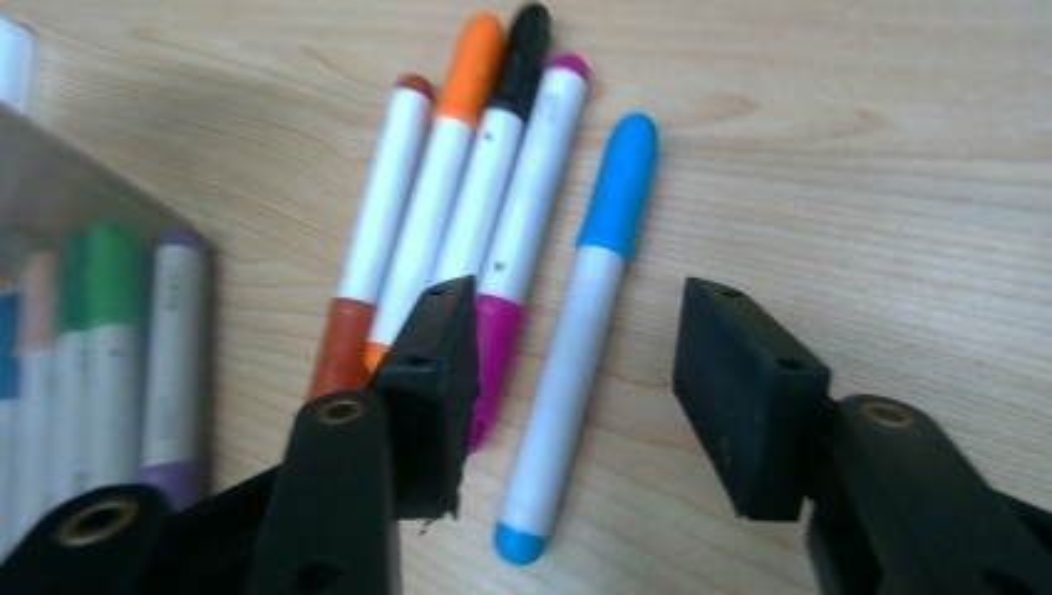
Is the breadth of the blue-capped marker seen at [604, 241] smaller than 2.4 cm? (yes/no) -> Yes.
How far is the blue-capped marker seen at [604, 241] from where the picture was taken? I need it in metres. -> ~0.158 m.
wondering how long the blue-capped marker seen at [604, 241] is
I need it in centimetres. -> ~13.5 cm.
